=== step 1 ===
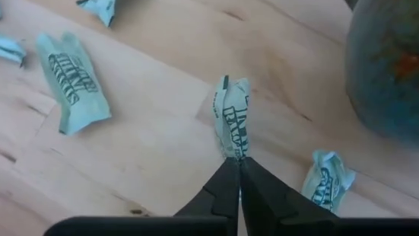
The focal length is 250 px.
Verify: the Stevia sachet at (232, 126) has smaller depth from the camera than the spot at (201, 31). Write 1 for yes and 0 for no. 1
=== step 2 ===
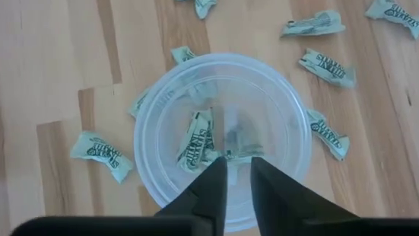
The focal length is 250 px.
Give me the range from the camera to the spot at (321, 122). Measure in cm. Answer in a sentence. The spot at (321, 122) sits about 22 centimetres away.
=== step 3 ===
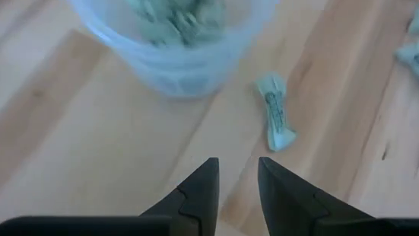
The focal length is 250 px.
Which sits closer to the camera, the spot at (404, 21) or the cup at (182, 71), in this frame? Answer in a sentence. The cup at (182, 71) is closest.
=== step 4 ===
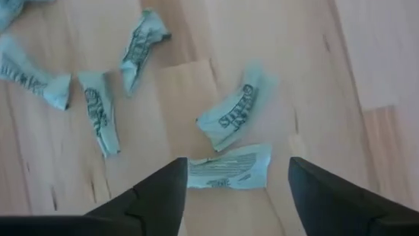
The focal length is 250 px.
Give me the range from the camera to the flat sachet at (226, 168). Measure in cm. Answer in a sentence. The camera is 15 centimetres from the flat sachet at (226, 168).
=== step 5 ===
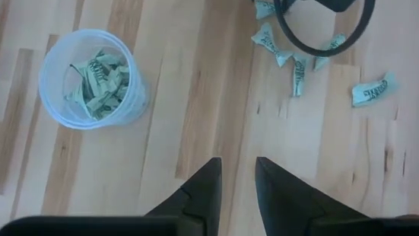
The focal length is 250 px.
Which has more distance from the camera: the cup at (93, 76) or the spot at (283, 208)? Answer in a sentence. That's the cup at (93, 76).
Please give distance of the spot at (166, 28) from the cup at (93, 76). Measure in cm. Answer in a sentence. My estimate is 12 centimetres.
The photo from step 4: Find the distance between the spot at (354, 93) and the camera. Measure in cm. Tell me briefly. 17 centimetres from the camera.
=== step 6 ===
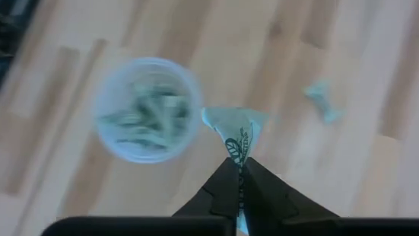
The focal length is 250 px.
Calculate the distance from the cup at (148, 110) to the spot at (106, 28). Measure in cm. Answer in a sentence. They're about 16 centimetres apart.
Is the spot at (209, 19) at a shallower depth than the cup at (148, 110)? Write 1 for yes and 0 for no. 0
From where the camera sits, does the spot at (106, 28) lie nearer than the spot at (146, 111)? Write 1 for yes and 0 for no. 0
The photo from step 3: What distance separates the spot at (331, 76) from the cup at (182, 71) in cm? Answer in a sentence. It's about 14 centimetres.
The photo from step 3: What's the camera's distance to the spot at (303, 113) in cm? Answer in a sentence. The spot at (303, 113) sits about 20 centimetres away.
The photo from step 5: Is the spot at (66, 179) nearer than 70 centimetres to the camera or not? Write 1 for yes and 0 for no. 1
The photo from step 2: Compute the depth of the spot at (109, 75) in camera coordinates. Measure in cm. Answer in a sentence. It's about 24 centimetres away.
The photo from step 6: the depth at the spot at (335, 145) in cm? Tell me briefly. Maybe 32 centimetres.
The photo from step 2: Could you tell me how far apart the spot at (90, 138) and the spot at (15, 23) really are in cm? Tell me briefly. roughly 15 centimetres
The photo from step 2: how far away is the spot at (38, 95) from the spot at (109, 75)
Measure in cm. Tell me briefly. About 7 centimetres.
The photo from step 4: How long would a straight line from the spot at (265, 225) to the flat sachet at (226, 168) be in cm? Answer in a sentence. I get 5 centimetres.
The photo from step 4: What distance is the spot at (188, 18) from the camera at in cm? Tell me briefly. About 17 centimetres.
